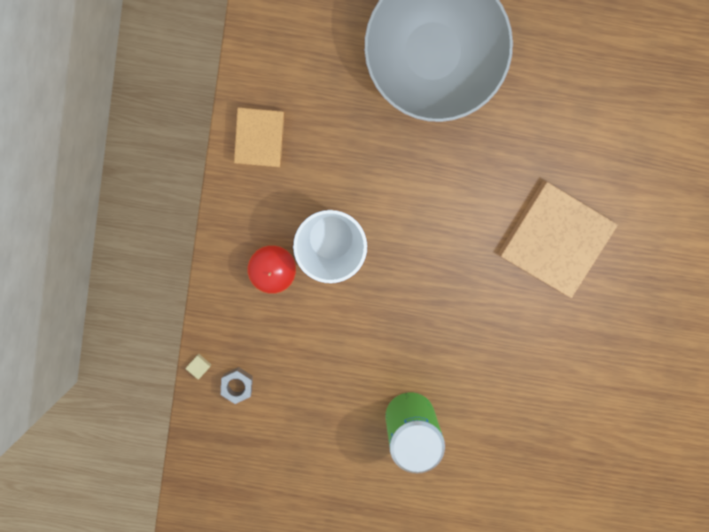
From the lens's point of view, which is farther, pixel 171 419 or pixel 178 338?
pixel 178 338

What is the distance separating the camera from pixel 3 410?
1396 millimetres

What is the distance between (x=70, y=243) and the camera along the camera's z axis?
63.59 inches

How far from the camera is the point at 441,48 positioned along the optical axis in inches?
42.48

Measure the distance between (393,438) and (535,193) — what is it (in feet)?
1.180

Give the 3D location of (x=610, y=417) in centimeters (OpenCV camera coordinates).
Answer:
(34.4, 20.3, 116.4)

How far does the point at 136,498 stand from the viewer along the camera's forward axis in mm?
1870

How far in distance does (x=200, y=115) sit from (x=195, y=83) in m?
0.063

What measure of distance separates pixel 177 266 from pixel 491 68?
940 mm

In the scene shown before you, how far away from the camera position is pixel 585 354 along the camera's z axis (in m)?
1.149

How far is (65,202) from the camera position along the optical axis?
1.542 metres

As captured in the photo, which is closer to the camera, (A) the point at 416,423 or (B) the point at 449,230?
(A) the point at 416,423

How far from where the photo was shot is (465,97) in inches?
41.91

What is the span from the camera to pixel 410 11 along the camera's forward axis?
106.3 cm

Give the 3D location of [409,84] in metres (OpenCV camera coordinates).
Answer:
(0.068, -0.226, 1.079)

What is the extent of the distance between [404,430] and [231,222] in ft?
1.123

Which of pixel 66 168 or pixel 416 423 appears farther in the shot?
pixel 66 168
